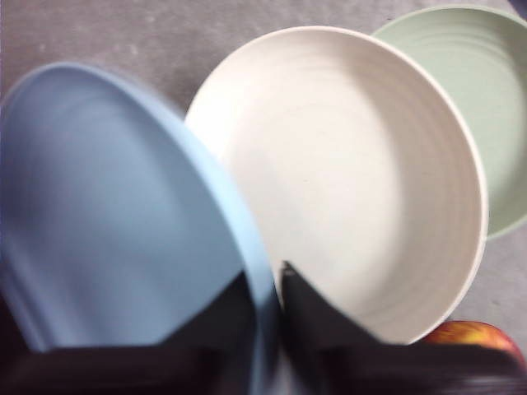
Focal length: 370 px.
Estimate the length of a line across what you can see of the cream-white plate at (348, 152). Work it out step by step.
Actual span ≈ 18.2 cm
Edges: (273, 33), (440, 321)
Span in pixels = √((440 - 273)² + (321 - 33)²) = 333 px
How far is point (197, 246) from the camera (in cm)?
16.2
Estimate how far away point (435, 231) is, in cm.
20.1
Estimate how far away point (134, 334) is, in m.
0.19
